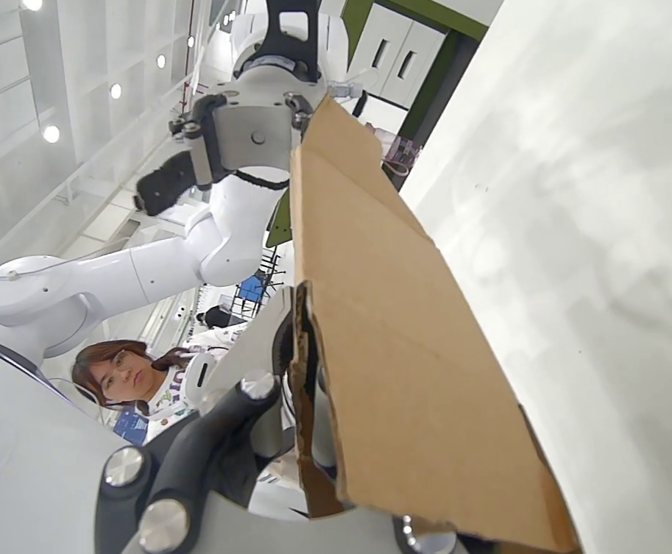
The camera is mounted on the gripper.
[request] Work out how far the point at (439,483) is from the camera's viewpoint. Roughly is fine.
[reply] Approximately 7 cm
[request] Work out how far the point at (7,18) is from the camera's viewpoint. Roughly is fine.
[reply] Approximately 335 cm
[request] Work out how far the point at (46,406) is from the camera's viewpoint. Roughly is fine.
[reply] Approximately 35 cm
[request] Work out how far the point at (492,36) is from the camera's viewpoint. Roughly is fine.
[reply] Approximately 41 cm
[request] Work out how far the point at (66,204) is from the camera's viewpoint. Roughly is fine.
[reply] Approximately 467 cm
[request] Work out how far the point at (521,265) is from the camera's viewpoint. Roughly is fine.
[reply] Approximately 28 cm
